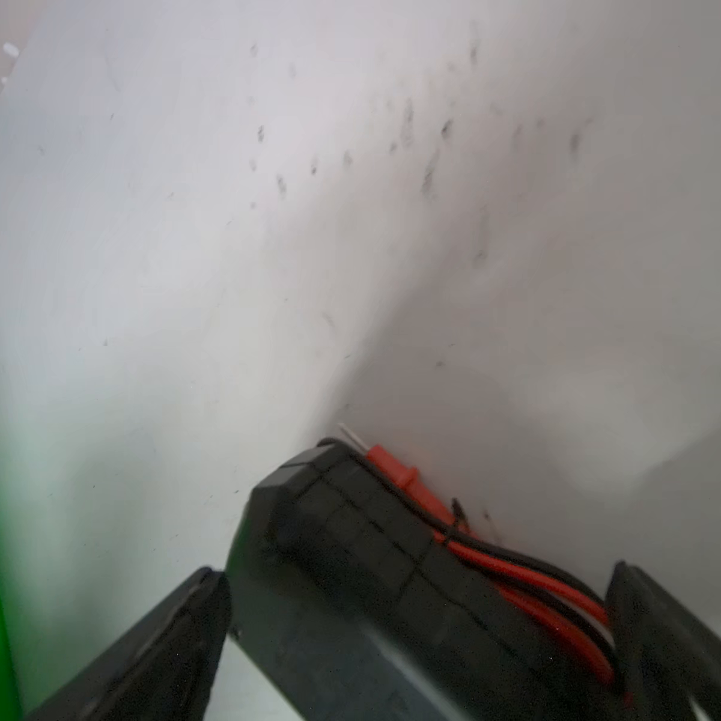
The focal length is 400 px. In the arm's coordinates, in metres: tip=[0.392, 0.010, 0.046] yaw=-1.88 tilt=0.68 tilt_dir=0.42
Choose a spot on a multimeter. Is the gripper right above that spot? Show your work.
Multimeter: pixel (365, 562)
Going straight down, the gripper lands at: (419, 584)
Offset right in the picture ≈ -0.012 m
Offset up in the picture ≈ 0.005 m
Picture right, in the arm's axes = (cos(yaw), sin(yaw)) = (cos(-1.88), sin(-1.88)) = (-0.304, -0.953)
Picture up, in the arm's axes = (-sin(yaw), cos(yaw)) = (0.953, -0.304)
Move = offset right * picture right + offset up * picture up = -0.012 * (-0.304, -0.953) + 0.005 * (0.953, -0.304) = (0.008, 0.010) m
Goal = tip + move = (0.392, 0.010) + (0.008, 0.010) = (0.400, 0.020) m
Distance to move = sqrt(0.008^2 + 0.010^2) = 0.013 m
Lined up (within 0.02 m)? 0.013 < 0.02, so yes
